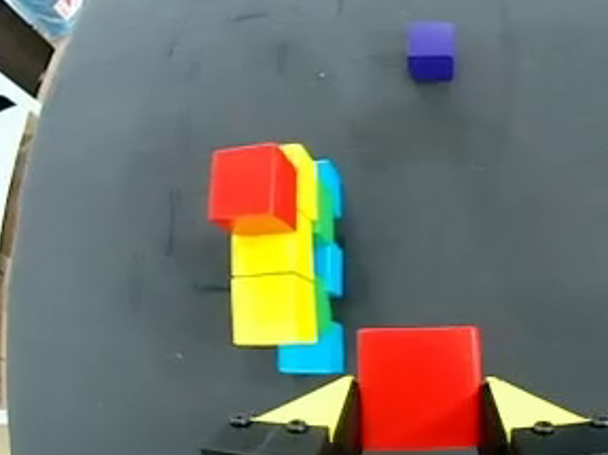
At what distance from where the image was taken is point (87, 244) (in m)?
0.355

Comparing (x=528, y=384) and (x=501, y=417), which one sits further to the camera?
(x=528, y=384)

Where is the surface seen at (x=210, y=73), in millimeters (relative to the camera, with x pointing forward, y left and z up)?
(362, 85, 129)

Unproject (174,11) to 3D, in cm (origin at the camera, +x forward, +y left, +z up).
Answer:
(40.5, 14.3, 21.3)

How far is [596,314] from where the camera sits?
0.222 m

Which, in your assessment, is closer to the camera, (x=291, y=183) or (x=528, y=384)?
(x=291, y=183)

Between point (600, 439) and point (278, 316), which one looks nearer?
point (600, 439)

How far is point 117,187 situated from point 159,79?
0.104 meters

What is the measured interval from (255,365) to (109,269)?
15.0 cm

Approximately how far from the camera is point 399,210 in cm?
27.9

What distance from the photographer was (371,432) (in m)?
0.102

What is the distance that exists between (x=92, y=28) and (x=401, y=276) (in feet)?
1.474

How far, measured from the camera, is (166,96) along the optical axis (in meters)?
0.371

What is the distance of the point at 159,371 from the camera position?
303 mm

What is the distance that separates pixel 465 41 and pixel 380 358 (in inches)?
10.90

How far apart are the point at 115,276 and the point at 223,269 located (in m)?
0.102

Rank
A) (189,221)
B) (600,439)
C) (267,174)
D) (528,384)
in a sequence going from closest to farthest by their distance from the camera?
(600,439) < (267,174) < (528,384) < (189,221)

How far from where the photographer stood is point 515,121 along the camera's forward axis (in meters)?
0.270

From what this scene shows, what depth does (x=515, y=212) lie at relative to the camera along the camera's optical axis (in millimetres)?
254

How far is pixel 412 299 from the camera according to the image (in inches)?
10.30

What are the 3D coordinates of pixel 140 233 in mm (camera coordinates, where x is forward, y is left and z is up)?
(338, 131, -5)

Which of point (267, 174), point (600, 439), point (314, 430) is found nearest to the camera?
point (600, 439)

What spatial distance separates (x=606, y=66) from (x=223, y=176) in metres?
0.281
